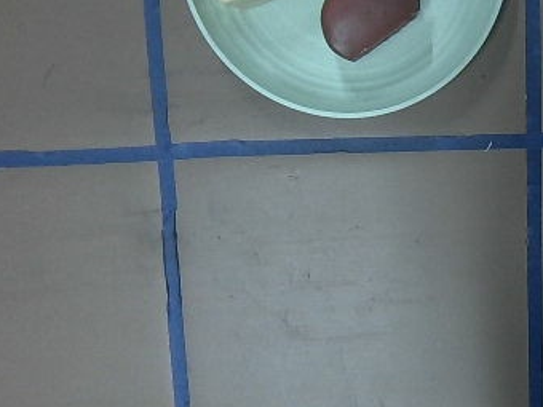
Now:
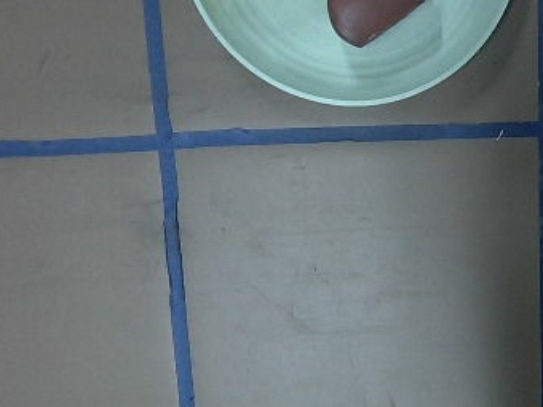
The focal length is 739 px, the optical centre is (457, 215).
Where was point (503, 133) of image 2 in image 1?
[492, 145]
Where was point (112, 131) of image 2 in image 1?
[113, 142]
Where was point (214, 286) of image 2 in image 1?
[210, 293]
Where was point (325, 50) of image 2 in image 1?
[319, 64]
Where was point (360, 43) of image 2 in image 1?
[352, 58]
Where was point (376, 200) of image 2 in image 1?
[368, 209]
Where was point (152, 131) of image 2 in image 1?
[152, 142]
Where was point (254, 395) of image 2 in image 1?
[248, 400]
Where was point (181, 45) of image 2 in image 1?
[180, 59]
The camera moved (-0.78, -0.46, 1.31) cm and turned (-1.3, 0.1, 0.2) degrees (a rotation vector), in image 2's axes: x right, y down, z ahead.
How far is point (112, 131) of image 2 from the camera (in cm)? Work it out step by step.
Match in image 1: (113, 142)
Lens distortion: small
Corrected for the turn = (113, 142) rotated by (1.3, -0.1, -0.2) degrees = (110, 126)
Shift in y = 126 - 131 = -5 px, too small to triangulate
Estimated depth ≈ 46.6 cm
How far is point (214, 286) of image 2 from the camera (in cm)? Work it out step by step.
Match in image 1: (210, 293)
Lens distortion: small
Corrected for the turn = (210, 293) rotated by (1.3, -0.1, -0.2) degrees = (209, 277)
Shift in y = 277 - 286 = -9 px, too small to triangulate
Estimated depth ≈ 48.4 cm
